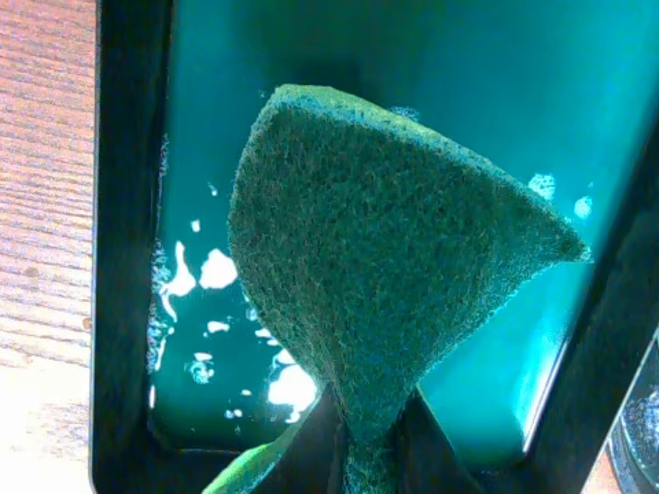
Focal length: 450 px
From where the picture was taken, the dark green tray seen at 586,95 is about 0.16 m away.
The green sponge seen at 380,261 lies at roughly 0.08 m from the camera.
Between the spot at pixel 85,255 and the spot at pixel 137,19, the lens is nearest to the spot at pixel 137,19.
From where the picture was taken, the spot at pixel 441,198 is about 0.08 m away.
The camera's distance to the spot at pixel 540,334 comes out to 0.19 m.
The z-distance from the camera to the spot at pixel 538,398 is 0.20 m.
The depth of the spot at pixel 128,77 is 0.13 m.
